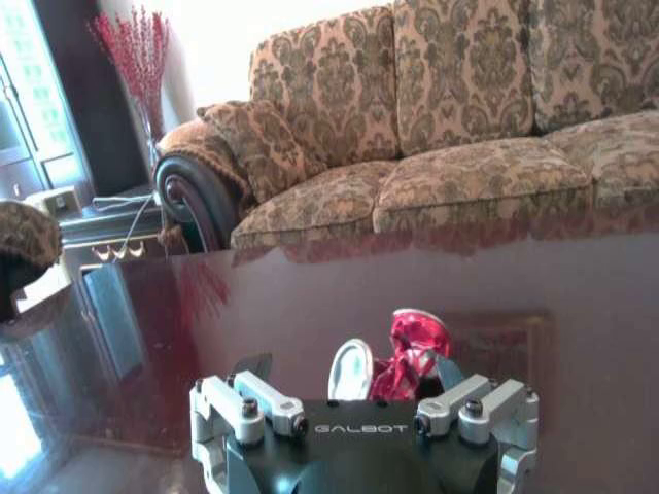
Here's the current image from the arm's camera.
Input: Which one is deeper in the image, pixel x=262, y=154 or pixel x=115, y=346?
Output: pixel x=262, y=154
Input: Estimate the camera's range to pixel x=414, y=298.
Output: 421 millimeters
Input: What's the distance to pixel x=613, y=343 from the camera position?
Output: 292 millimeters
